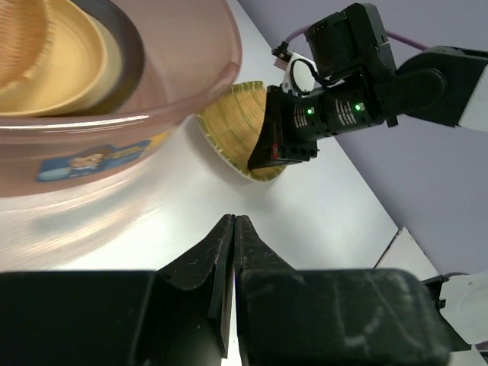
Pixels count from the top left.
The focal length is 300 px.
Tell me whether the jaws would still fall short of the reddish plastic bin at (191, 36) once pushed 20 inches along their axis. (Y/N)
=> N
Tell me whether the jaws would still fall short of the label at (102, 158) once pushed 6 inches along their axis. (Y/N)
=> N
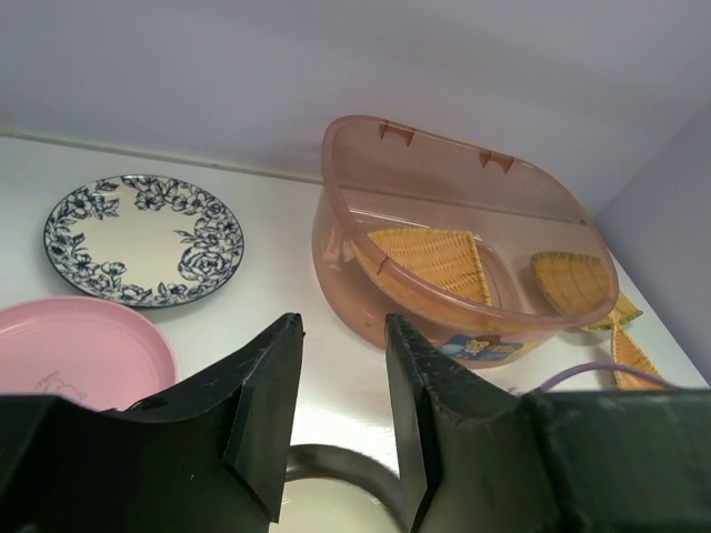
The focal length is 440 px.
Tell me whether the jaws would still fall short of the pink plate at (82, 349) once pushed 2 inches along their axis. (Y/N)
=> Y
